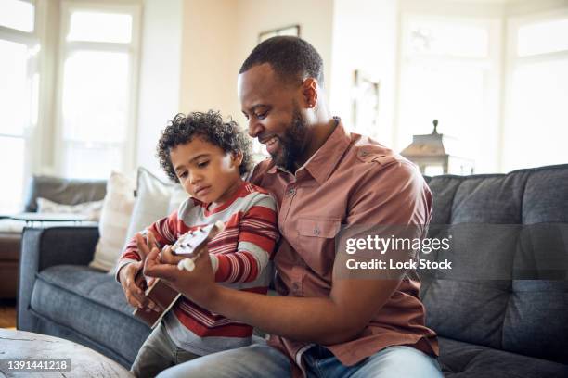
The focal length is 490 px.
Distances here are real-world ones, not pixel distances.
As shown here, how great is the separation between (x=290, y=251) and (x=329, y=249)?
0.14 meters

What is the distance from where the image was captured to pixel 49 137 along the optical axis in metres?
5.51

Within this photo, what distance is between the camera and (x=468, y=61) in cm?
537

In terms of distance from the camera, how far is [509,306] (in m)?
1.40

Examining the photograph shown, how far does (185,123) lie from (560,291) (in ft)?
3.62

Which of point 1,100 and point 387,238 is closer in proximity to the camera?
point 387,238

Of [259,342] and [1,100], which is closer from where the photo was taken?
[259,342]

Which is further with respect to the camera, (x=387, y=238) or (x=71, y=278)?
(x=71, y=278)

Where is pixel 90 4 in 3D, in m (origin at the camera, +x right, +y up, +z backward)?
(-2.17, 2.07, -5.45)

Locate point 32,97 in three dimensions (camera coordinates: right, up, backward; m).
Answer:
(-2.77, 1.00, -5.34)

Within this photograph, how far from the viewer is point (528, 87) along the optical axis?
5.18m

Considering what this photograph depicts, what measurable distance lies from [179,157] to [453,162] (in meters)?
1.71

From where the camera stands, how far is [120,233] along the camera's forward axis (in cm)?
246

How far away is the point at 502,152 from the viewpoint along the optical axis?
5324mm

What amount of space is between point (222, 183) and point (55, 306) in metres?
1.42

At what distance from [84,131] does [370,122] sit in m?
3.18

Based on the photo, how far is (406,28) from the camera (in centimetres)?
522

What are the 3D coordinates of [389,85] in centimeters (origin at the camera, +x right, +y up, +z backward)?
(111, 109, -514)

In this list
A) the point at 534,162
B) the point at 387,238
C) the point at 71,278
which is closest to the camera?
the point at 387,238

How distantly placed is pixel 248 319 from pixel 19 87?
528cm

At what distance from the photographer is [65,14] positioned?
17.9 ft

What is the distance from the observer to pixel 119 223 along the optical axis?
97.7 inches

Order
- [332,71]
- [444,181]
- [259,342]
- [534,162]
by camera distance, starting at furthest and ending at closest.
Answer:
[534,162]
[332,71]
[444,181]
[259,342]
